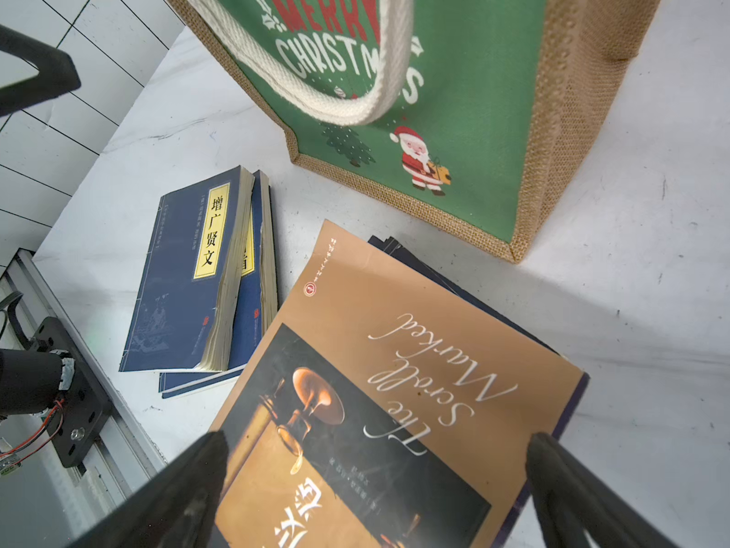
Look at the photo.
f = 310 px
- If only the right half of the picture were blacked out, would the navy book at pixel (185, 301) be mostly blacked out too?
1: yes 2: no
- 2: no
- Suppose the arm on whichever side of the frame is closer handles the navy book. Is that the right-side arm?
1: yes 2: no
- 2: no
